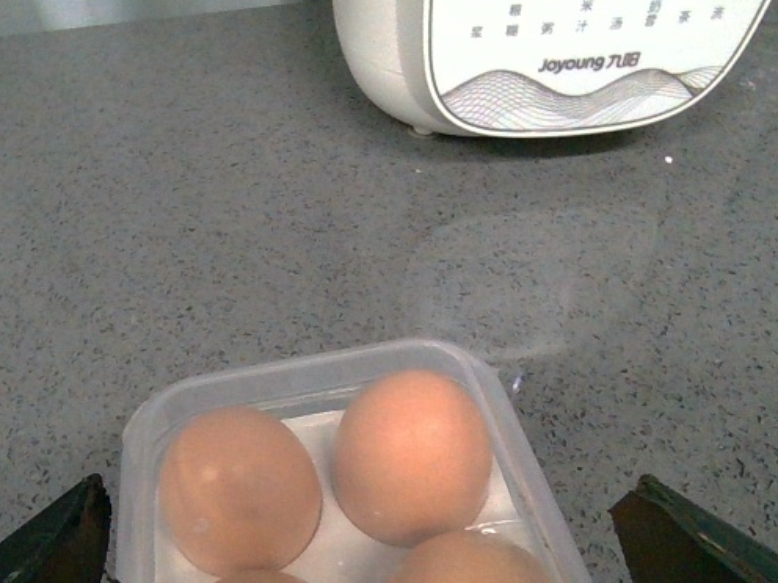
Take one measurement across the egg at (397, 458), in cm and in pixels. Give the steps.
Real size ≈ 3.9 cm
Edge pixels: (333, 458), (491, 458)
Apparent size = 491 − 333 = 158 px
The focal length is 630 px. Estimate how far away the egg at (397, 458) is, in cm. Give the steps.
Depth = focal length × real size ÷ apparent size = 630 × 3.9 ÷ 158 = 15.6 cm
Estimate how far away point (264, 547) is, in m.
0.14
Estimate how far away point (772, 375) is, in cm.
23.2
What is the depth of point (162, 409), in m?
0.16
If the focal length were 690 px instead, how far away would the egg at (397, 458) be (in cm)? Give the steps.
Depth = focal length × real size ÷ apparent size = 690 × 3.9 ÷ 158 = 17.0 cm
